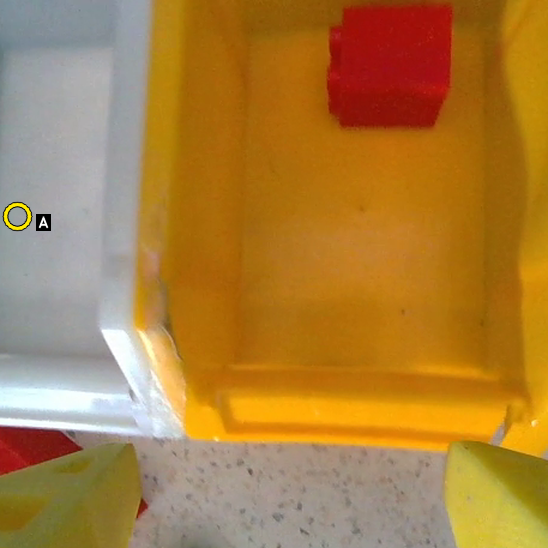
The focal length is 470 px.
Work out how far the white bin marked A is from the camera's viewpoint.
21.5 cm.

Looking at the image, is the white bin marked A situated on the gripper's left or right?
Left.

